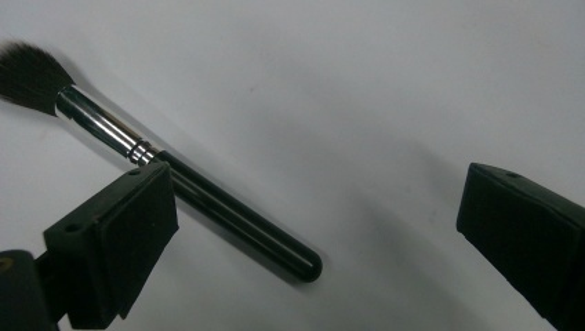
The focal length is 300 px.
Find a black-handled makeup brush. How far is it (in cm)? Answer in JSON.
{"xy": [39, 87], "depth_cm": 11.3}
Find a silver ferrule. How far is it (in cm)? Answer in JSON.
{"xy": [77, 109], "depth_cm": 11.2}
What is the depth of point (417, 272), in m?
0.117
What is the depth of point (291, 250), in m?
0.107
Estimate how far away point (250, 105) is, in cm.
13.1
